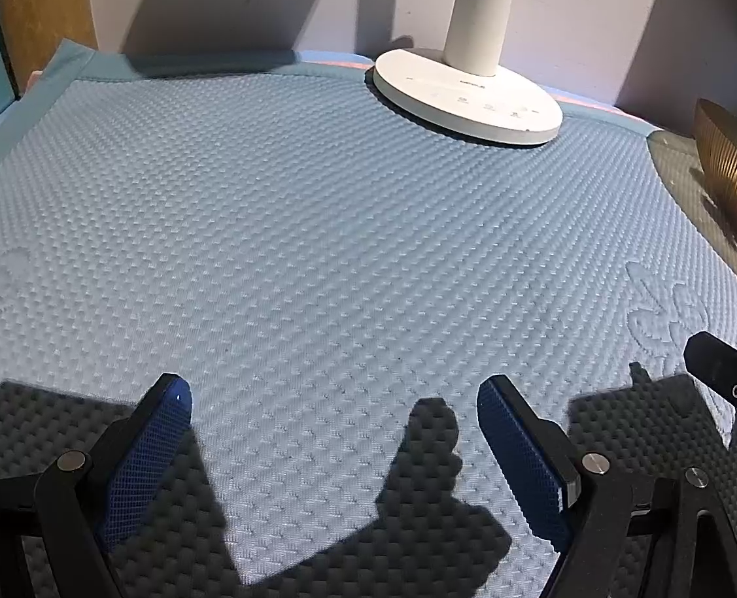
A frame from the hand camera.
**Report the depth value at the bare mat seen at (270, 225). Roughly is fine. Answer in a sentence.**
The bare mat seen at (270, 225) sits 17 centimetres from the camera.

**How far into the scene is point (543, 80), counting from the camera? Roughly is fine. Answer in a sentence.**
The camera is separated from point (543, 80) by 36 centimetres.

**Determine whether point (142, 242) or the brown pen holder seen at (48, 16) is closer to the camera. Answer in a sentence.**
Point (142, 242) and the brown pen holder seen at (48, 16) differ in depth, and the closer of them is point (142, 242).

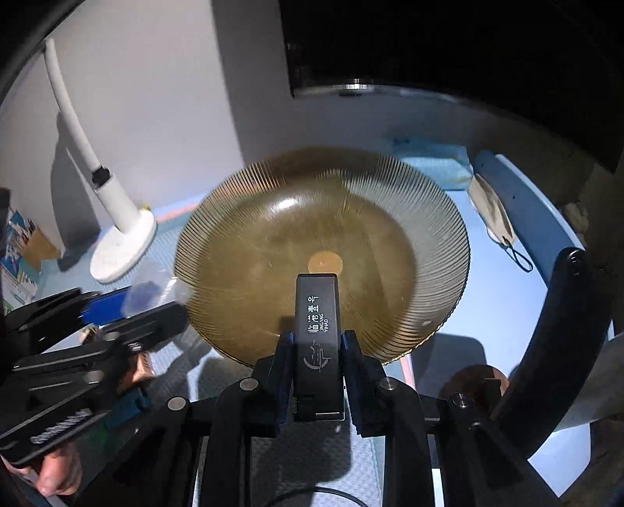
**Report the depth value at the folded face mask seen at (493, 215). Roughly is fine. Answer in a sentence.**
The folded face mask seen at (493, 215) sits 29 centimetres from the camera.

**How far into the scene is point (139, 190), counting from the camera? Roughly is fine. Answer in a sentence.**
The camera is separated from point (139, 190) by 34 centimetres.

**Determine whether point (463, 410) or point (294, 460) is closer to the camera. Answer in a sentence.**
Point (463, 410) and point (294, 460) differ in depth, and the closer of them is point (463, 410).

